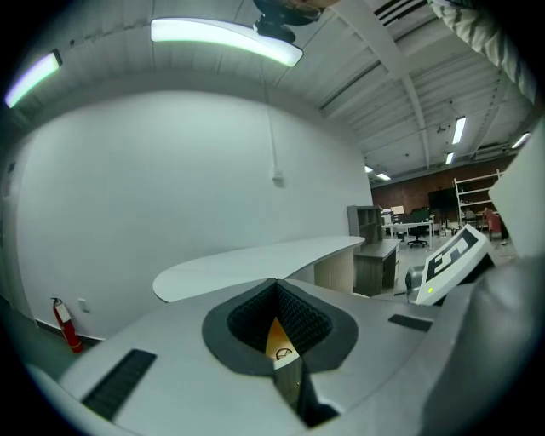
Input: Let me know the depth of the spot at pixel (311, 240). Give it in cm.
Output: About 99.6 cm from the camera.
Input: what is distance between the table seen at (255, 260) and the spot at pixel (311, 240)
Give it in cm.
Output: That's roughly 57.8 cm.
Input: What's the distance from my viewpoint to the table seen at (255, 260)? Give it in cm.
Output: Roughly 56.5 cm.
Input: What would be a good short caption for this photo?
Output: Wide-angle gripper view of a workspace
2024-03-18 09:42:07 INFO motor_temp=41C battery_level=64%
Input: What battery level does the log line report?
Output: The log line reports a battery level of 64%.
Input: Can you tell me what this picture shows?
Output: A fisheye view of a large indoor workspace with a white wall, a curved white tabletop, a fire extinguisher, ceiling lights and a gripper in the foreground.
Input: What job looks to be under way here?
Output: Unclear; possibly handling a small orange-tan object
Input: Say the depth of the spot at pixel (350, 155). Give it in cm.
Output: It's 178.9 cm away.
